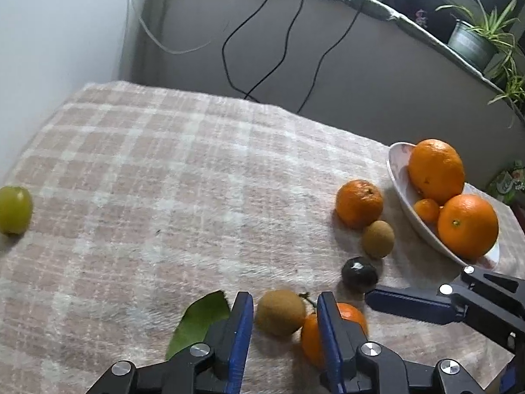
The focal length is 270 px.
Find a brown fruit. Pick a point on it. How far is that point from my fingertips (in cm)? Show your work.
Where the fingertips would meet: at (285, 301), depth ≈ 13.1 cm
Brown fruit: at (377, 237), depth ≈ 18.9 cm
Forward = object depth - fingertip depth = 18.9 - 13.1 = 5.8 cm
Right of the fingertips ≈ 6.9 cm
Down from the fingertips ≈ -3.0 cm
Distance = sqrt(forward^2 + right^2 + down^2) = sqrt(5.8^2 + 6.9^2 + (-3.0)^2) = 9.5 cm
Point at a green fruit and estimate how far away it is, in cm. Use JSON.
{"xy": [281, 311], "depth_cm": 13.2}
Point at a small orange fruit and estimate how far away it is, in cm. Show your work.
Location: (358, 198)
Opposite edges: (346, 182), (370, 223)
Apparent size = sqrt((370 - 346)^2 + (223 - 182)^2) = 48 px
Real size ≈ 3.6 cm
Depth = focal length * real size / apparent size = 270 * 3.6 / 48 = 20.2 cm
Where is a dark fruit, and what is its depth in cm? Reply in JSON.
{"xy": [358, 274], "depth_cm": 16.4}
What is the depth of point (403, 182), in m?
0.268
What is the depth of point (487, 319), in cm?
10.7
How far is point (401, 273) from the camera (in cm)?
20.5
